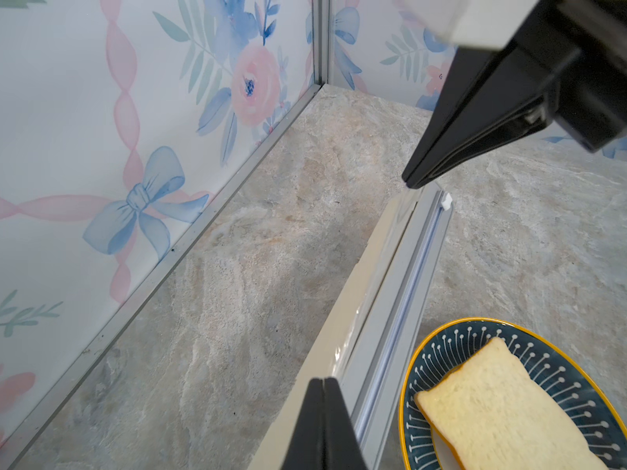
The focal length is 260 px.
- Can you tell how far the spot at pixel (514, 312) is from the camera?
- It's roughly 32.0cm from the lens.
- What is the range offset of the spot at pixel (444, 445) behind the spot at pixel (442, 124)?
- That's about 10.5cm.
- Depth estimate for the spot at pixel (11, 114), please.
- Around 21.6cm.
- what is distance of the spot at pixel (95, 309) to the camera
- 32.6cm, roughly.
